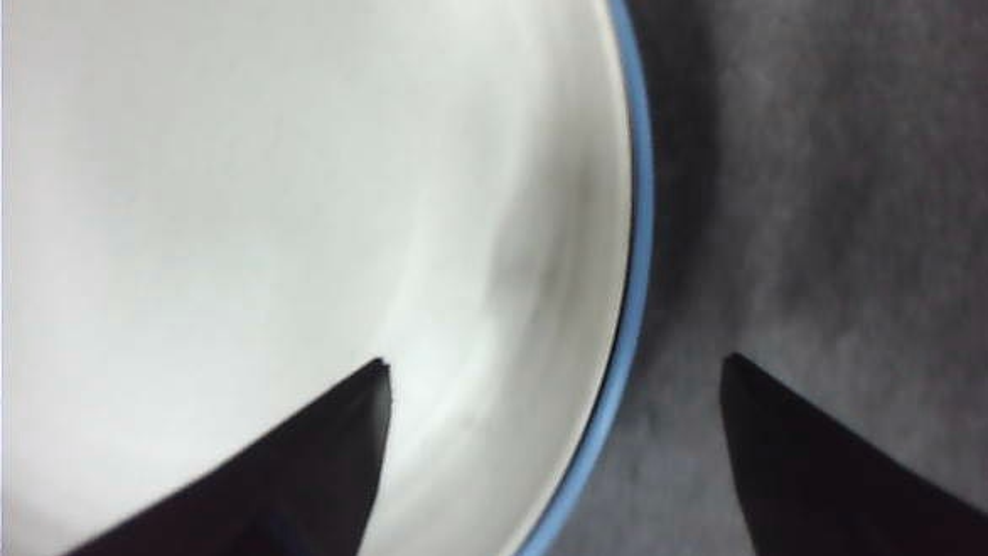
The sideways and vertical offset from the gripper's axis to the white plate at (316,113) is 5.3cm left and 3.0cm up.
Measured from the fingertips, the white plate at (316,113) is 8.3cm away.
